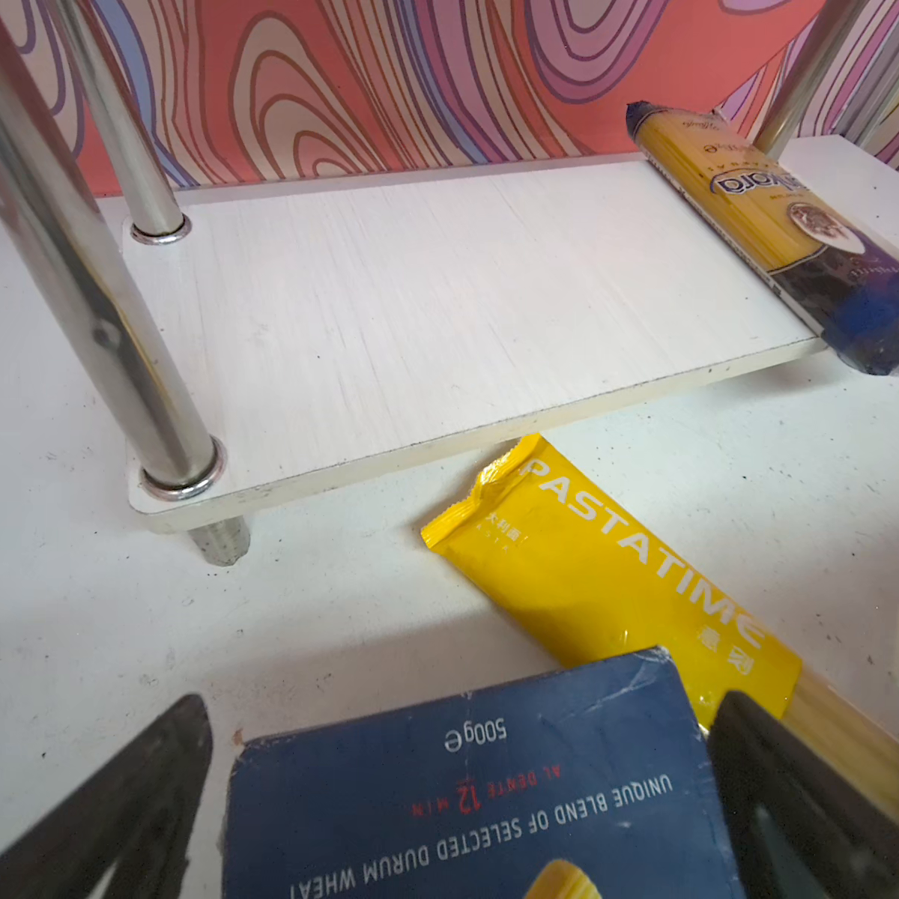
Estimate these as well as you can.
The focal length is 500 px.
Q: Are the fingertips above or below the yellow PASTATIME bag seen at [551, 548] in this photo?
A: below
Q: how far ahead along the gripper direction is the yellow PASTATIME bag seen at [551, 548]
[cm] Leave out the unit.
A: 13.2
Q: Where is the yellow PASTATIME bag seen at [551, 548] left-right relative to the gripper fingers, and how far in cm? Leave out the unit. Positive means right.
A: 4.8
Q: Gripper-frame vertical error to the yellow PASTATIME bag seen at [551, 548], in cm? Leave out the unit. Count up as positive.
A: -6.6
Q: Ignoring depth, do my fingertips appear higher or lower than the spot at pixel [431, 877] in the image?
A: higher
